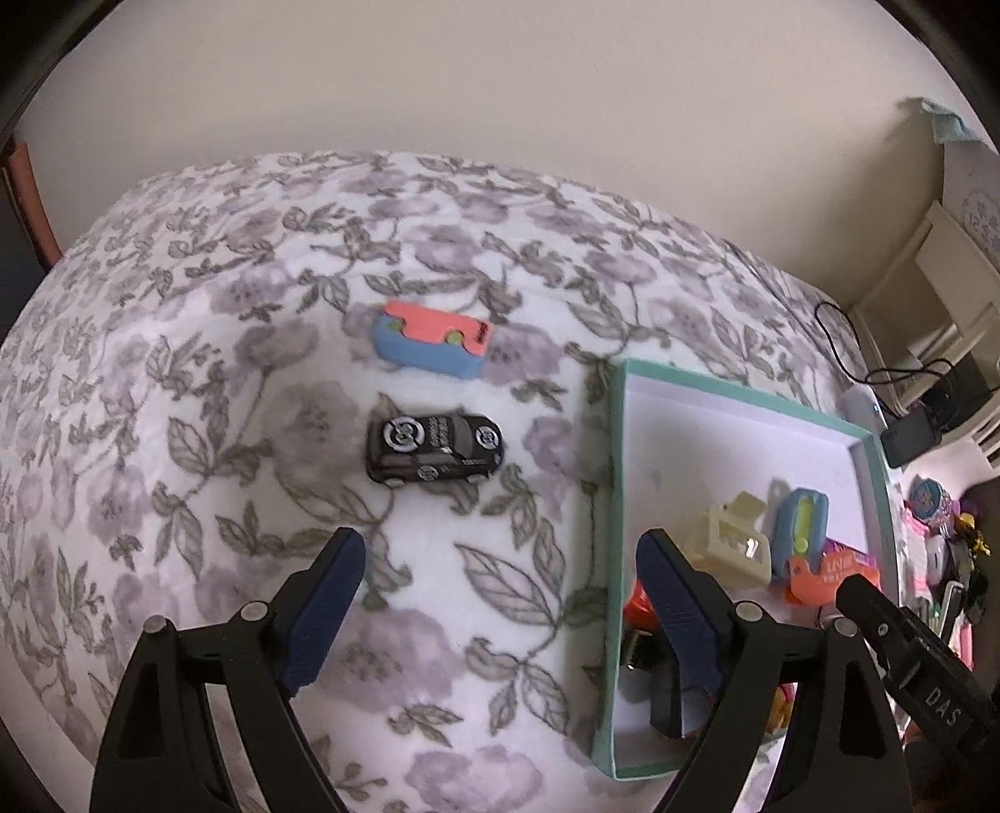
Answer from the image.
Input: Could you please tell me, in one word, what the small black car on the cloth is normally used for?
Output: Play
Input: Before the grasp: does the black toy car located at [435, 449] fit within a 7 centimeters grip aperture? Write 1 for yes and 0 for no.
Output: 1
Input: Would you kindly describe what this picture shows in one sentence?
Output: A two-fingered gripper is held above a floral cloth on which a black toy car and a pink-and-blue object lie beside a teal-rimmed white tray of small items.
Input: Could you figure out which of the teal-rimmed white tray located at [623, 475] and the pink-and-blue block located at [435, 338] is farther away? Answer in a sentence.
Output: When the teal-rimmed white tray located at [623, 475] and the pink-and-blue block located at [435, 338] are compared by camera distance, the farther is the pink-and-blue block.
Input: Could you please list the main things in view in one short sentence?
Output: There is a black toy car, a pink-and-blue object, a teal-rimmed tray of small items, a floral cloth, a black cable and a gripper.
